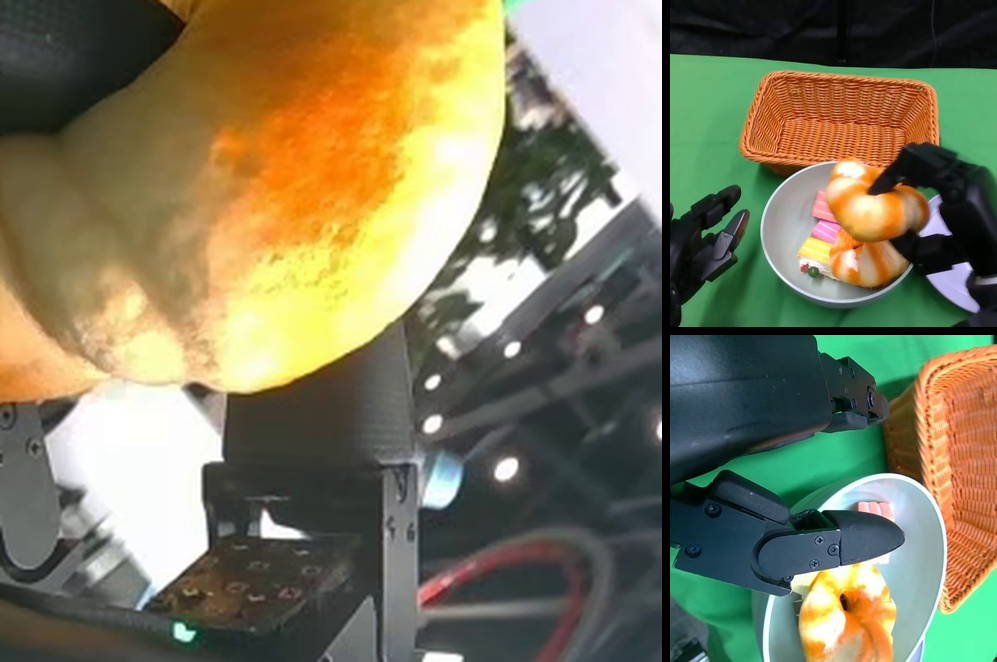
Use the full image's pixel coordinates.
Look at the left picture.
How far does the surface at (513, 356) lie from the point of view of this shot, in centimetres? About 573.0 cm from the camera.
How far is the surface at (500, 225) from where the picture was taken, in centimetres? It's roughly 441.5 cm from the lens.
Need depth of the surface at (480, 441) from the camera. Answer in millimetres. It's roughly 5707 mm from the lens.
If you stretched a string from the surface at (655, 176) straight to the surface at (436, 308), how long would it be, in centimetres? That's roughly 202.8 cm.
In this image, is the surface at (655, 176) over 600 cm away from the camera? No.
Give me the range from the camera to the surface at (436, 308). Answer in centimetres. That's 456.6 cm.
